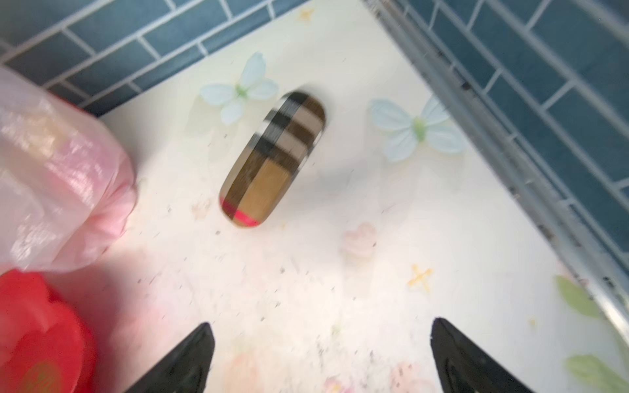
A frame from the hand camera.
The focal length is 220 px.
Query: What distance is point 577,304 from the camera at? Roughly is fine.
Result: roughly 0.19 meters
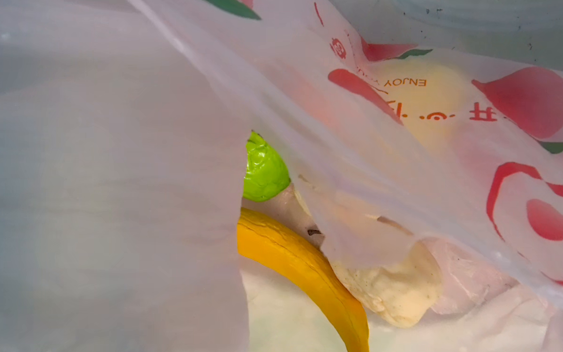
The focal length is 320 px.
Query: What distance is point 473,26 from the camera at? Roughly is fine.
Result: roughly 0.26 meters
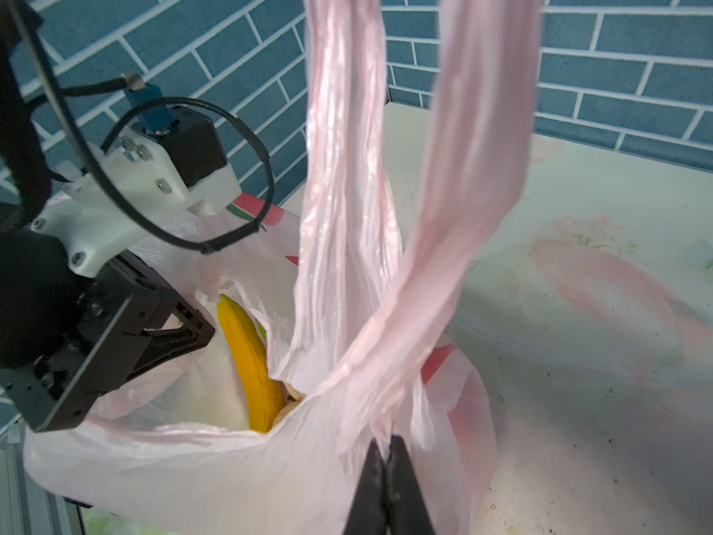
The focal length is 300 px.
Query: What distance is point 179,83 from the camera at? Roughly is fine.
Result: roughly 0.43 meters
